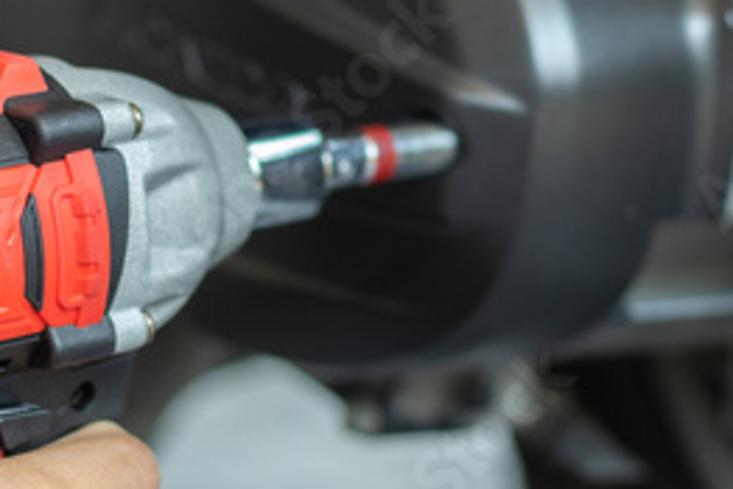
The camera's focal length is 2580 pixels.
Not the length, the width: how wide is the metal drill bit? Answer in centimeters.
1.5 centimeters
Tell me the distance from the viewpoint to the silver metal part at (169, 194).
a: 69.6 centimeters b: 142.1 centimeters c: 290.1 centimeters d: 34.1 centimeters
a: 69.6 centimeters
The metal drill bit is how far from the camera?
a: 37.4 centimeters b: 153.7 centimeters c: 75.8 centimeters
c: 75.8 centimeters
